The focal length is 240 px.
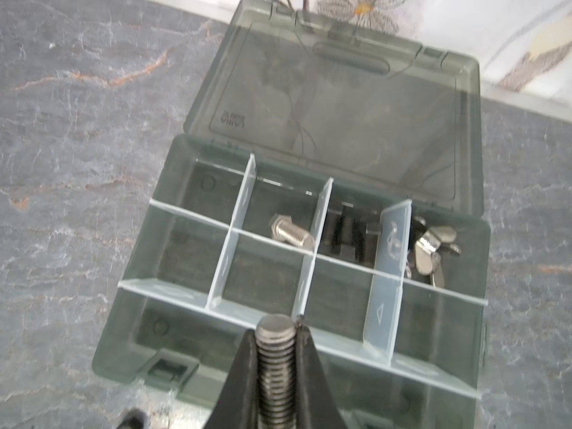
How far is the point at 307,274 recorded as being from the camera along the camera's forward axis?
7.84 inches

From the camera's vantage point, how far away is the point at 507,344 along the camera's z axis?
0.26 m

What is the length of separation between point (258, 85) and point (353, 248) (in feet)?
0.68

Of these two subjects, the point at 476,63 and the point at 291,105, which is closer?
the point at 291,105

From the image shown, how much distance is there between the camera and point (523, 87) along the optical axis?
1.076ft

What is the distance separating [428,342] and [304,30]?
0.36m

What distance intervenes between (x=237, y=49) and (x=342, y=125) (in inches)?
6.16

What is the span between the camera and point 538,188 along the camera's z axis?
29.0 cm

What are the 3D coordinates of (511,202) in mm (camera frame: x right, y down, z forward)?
(253, -13, 284)

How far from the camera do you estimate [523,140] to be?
0.984ft

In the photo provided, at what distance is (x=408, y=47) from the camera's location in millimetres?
304

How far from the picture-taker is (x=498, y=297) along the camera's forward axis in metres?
0.27

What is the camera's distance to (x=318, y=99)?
28.7 cm

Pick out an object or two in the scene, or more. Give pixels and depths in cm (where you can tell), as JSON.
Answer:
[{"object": "clear dividers", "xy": [385, 281]}, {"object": "open organiser case", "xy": [131, 356], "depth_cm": 21.2}, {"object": "silver hex bolt", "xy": [276, 371], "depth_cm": 7.2}]

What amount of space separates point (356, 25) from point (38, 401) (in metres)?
0.51

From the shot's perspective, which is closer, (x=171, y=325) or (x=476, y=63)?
(x=171, y=325)

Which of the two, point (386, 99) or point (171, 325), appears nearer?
point (171, 325)

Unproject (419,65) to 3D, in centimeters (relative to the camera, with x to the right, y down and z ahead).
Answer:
(16.6, -17.5, 30.5)
